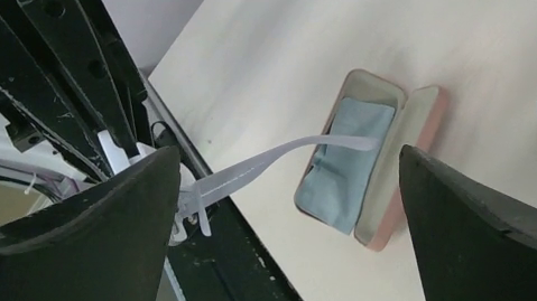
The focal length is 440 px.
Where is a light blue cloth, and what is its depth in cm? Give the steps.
Location: (330, 193)
Opposite edges: (322, 219), (363, 102)
Apparent span = √((363 - 322)² + (219 - 102)²) = 124 px
True span ≈ 13.0 cm
Distance from the camera = focal length × true span / apparent span = 440 × 13.0 / 124 = 46.1 cm
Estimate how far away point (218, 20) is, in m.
0.77
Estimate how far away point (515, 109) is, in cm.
40.2
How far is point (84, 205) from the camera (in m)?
0.09
